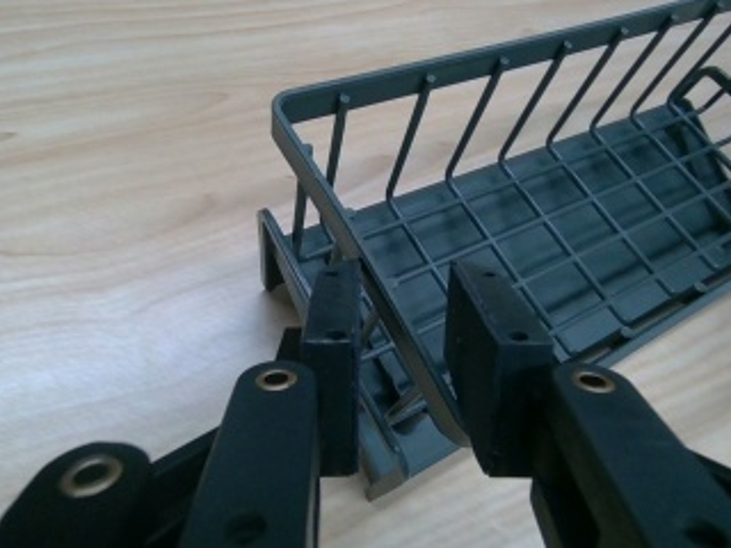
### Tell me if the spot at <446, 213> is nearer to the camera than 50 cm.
yes

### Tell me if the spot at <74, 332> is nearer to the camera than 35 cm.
yes

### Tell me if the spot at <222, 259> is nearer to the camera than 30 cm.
yes

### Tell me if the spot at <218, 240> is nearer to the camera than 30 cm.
yes

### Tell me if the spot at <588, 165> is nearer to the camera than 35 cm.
yes

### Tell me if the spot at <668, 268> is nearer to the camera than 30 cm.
yes

